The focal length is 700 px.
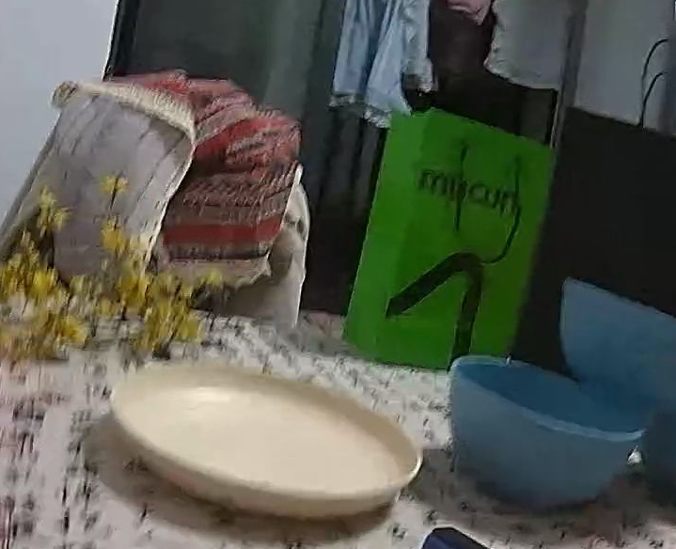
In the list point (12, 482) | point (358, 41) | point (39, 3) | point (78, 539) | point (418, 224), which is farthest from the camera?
point (358, 41)

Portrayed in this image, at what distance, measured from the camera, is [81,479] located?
0.36 metres

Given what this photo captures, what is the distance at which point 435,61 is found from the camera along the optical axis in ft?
10.18

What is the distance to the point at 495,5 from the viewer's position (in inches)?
123.32

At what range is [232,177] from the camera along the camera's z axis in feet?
4.18

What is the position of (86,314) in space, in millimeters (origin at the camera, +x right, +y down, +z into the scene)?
(-225, 34, 602)

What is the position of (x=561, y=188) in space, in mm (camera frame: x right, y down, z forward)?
(266, -105, 800)

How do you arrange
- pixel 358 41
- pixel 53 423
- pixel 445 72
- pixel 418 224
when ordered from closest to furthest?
pixel 53 423, pixel 418 224, pixel 358 41, pixel 445 72

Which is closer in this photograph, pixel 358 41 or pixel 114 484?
pixel 114 484

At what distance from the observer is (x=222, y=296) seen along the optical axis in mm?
1396

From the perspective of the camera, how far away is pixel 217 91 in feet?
4.30

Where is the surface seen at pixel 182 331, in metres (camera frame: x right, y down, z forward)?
(-0.137, 0.050, 0.613)

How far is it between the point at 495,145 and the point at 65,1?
151.9cm

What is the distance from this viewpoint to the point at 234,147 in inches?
50.04

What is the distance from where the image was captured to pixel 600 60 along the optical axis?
2.68 m

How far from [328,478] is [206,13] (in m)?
2.00

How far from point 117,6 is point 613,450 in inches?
75.18

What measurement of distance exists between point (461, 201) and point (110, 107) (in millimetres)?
740

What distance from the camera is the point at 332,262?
10.829 ft

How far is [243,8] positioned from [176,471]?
6.808 ft

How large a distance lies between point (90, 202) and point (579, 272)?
0.78m

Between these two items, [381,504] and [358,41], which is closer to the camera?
[381,504]

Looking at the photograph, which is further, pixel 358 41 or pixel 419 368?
pixel 358 41
